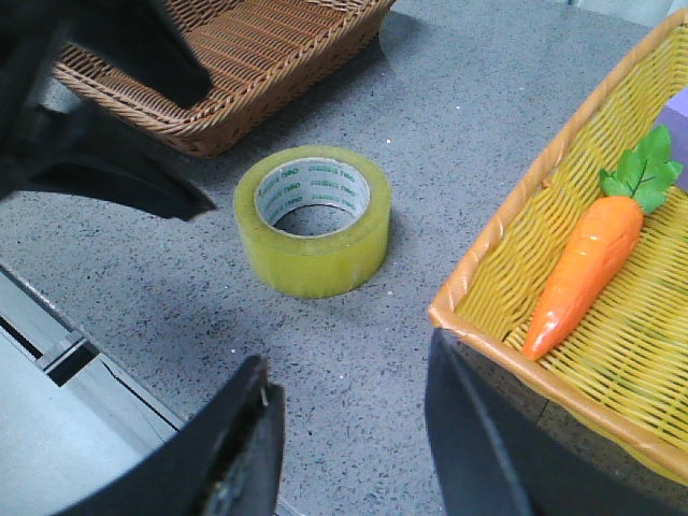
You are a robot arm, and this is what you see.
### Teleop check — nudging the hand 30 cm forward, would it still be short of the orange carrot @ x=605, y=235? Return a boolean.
False

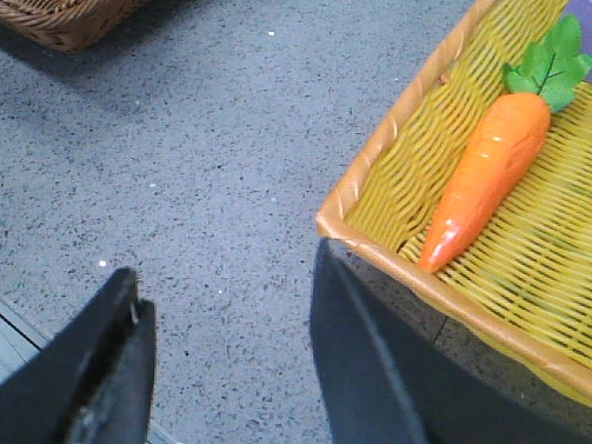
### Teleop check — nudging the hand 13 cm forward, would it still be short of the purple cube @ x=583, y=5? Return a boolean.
True

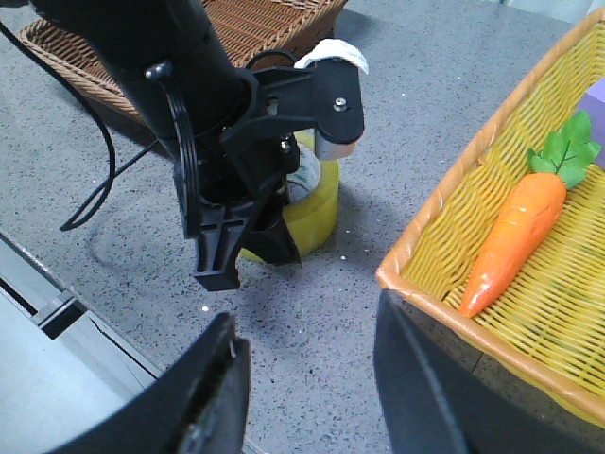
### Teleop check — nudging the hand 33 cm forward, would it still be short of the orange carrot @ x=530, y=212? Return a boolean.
False

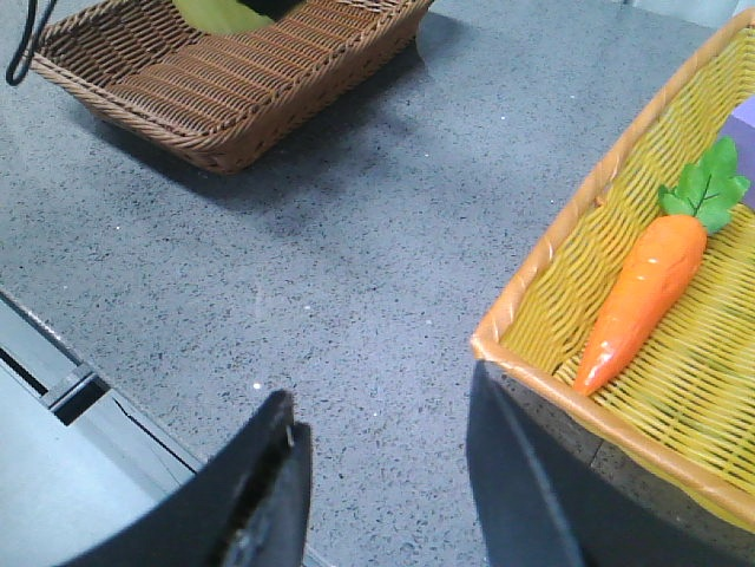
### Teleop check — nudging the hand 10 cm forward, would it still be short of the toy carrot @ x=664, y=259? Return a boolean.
True

